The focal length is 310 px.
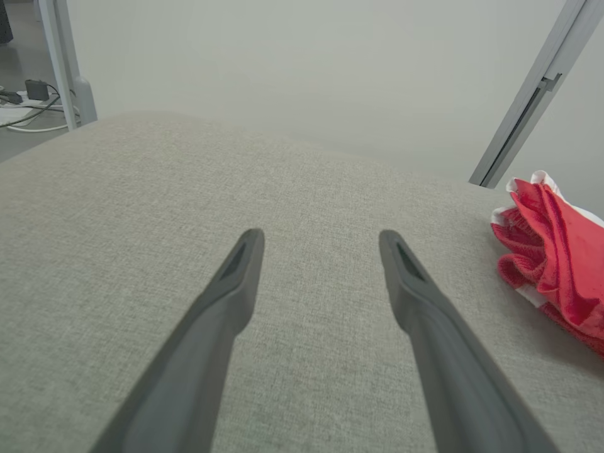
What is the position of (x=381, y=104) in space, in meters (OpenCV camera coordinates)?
(0.172, -0.264, 0.641)

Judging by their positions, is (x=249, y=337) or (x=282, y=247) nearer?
(x=249, y=337)

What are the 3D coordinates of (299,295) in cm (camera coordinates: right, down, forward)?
(-0.1, 4.5, 20.5)

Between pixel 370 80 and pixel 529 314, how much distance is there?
0.551m

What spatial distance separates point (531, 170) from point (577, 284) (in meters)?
0.606

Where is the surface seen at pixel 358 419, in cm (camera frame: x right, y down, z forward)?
(2.9, 9.7, 15.4)

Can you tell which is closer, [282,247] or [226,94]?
[282,247]

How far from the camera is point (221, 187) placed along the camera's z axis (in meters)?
0.291

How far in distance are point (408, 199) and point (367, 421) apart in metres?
0.225

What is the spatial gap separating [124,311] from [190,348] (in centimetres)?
14.4

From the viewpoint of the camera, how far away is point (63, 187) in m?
0.268

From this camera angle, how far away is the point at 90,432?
0.468 feet

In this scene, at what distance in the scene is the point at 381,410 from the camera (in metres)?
0.158

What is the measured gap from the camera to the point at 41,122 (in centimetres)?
104.2

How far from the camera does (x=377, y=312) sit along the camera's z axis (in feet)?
0.660

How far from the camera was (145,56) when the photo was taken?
2.375 ft

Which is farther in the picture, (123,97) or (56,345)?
(123,97)

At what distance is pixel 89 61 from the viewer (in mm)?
772

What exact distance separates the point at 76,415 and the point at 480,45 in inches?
28.38

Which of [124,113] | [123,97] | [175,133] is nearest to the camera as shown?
[175,133]

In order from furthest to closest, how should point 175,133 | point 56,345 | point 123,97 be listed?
1. point 123,97
2. point 175,133
3. point 56,345

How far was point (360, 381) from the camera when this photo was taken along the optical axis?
0.168 meters
